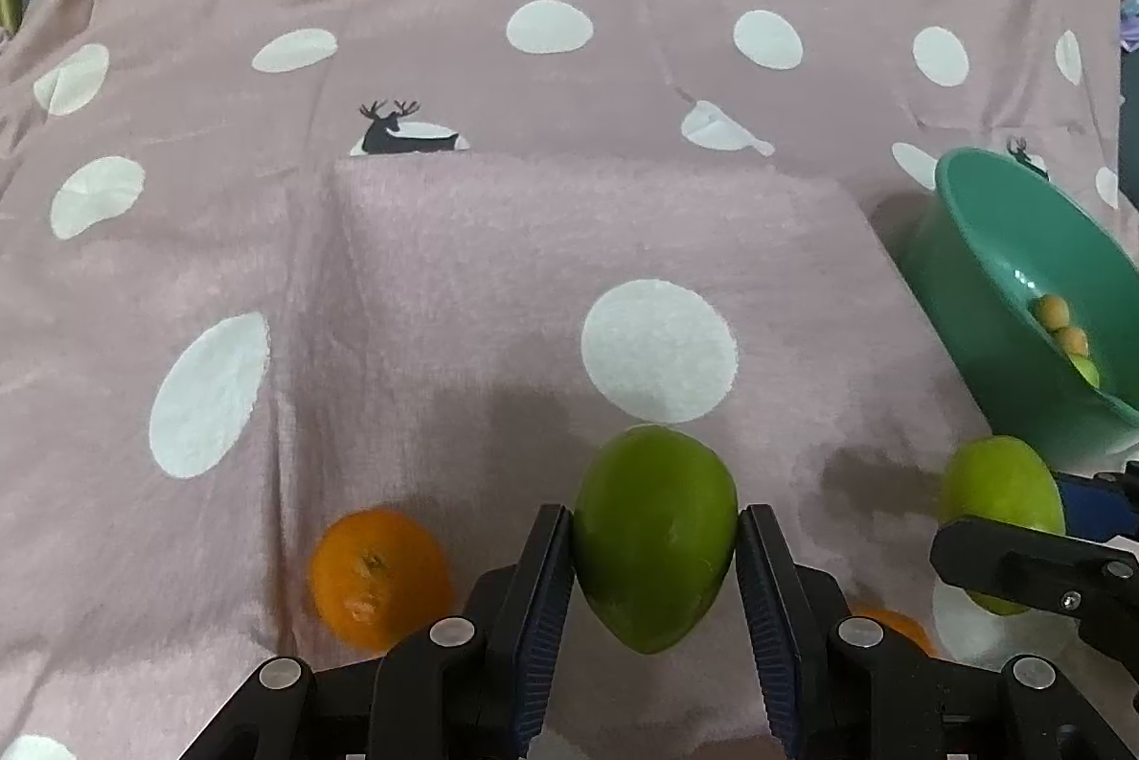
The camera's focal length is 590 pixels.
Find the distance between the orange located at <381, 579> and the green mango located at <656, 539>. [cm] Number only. 8.9
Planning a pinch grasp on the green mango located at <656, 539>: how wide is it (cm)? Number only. 3.3
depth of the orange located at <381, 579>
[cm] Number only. 14.3
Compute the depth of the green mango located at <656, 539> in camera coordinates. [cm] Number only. 10.5
